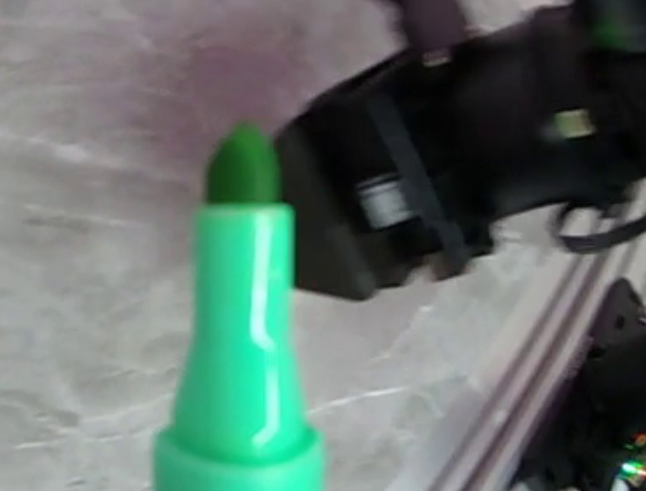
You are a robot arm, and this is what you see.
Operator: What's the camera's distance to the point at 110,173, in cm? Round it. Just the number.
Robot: 30
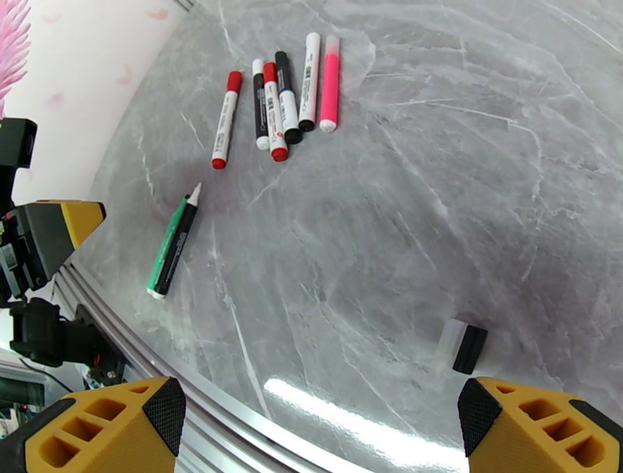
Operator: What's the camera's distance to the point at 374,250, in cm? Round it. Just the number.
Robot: 25
